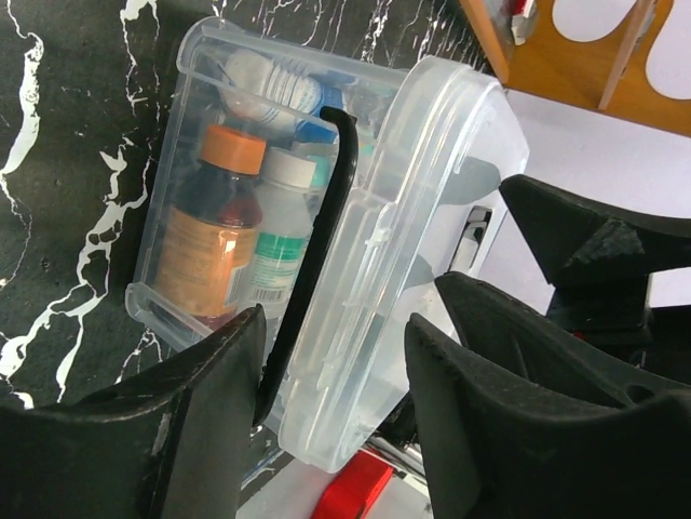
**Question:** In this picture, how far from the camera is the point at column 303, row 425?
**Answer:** The point at column 303, row 425 sits about 158 millimeters away.

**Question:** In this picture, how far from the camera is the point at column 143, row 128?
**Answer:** The point at column 143, row 128 sits about 186 millimeters away.

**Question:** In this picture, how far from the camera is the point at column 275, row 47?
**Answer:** The point at column 275, row 47 sits about 164 millimeters away.

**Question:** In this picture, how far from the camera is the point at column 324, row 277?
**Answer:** The point at column 324, row 277 sits about 137 millimeters away.

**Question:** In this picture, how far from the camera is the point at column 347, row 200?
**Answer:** The point at column 347, row 200 sits about 133 millimeters away.

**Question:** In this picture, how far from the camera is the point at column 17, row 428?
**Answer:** The point at column 17, row 428 sits about 39 millimeters away.

